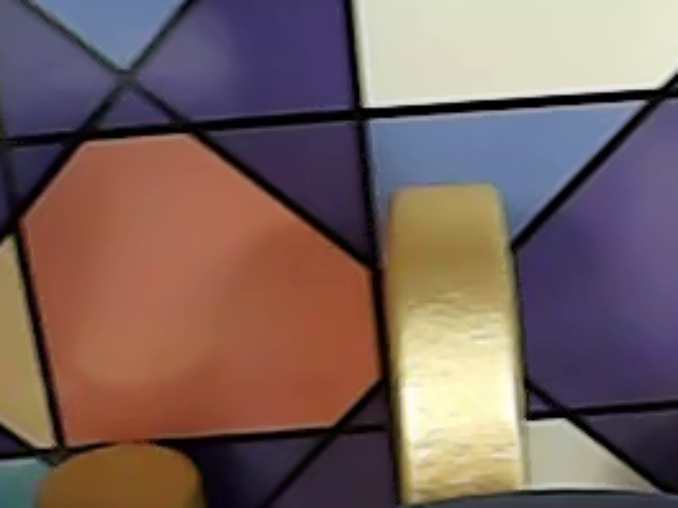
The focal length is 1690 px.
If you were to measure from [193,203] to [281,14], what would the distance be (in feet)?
0.119

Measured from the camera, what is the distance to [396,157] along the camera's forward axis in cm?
27.7

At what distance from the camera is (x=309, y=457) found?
30.4 cm

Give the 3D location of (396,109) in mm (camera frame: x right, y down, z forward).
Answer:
(9, -23, 274)

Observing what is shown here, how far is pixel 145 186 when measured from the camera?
0.926 feet

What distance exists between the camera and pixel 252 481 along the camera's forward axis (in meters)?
0.307

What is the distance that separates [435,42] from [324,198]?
0.107ft

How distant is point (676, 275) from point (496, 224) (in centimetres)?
6.9

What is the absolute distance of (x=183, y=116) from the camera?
277mm

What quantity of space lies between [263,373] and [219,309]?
0.047 ft

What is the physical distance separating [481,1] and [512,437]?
8.2 centimetres

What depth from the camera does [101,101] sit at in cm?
27.6

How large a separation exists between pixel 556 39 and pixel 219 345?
0.259 ft

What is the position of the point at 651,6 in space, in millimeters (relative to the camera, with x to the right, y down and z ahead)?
(49, -39, 265)

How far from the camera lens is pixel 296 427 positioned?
0.988 ft

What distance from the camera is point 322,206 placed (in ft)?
0.924

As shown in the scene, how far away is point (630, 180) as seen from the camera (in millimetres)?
277

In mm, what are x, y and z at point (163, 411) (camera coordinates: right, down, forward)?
(-31, 28, 301)
